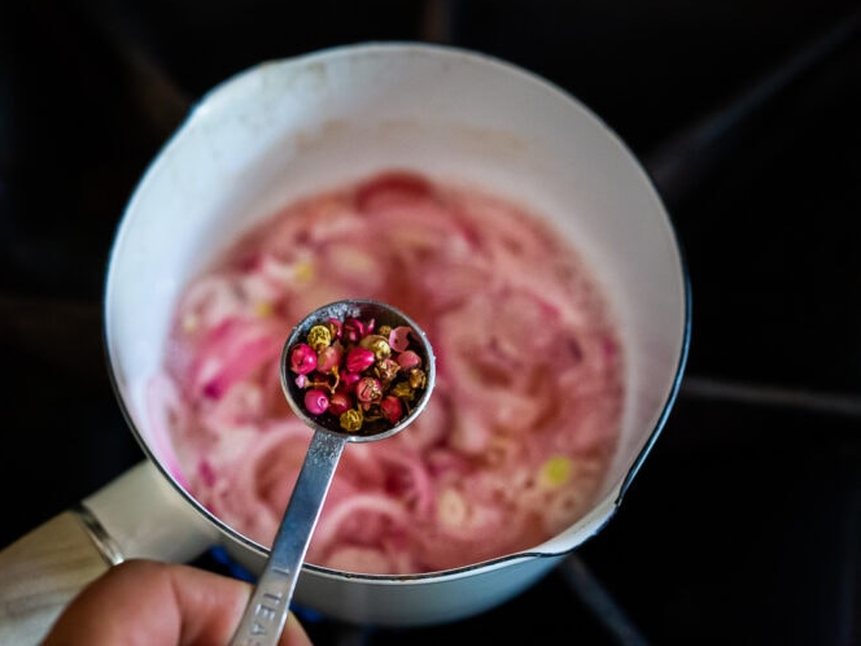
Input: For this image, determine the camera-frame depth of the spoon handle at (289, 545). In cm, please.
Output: around 27.1 cm
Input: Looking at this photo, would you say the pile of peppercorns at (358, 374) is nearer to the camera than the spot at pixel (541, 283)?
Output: yep
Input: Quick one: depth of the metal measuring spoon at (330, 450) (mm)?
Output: around 287 mm
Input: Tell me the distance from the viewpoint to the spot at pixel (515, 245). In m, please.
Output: around 0.397 m
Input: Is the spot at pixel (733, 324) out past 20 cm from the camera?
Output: yep
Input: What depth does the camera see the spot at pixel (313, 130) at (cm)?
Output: around 38.3 cm
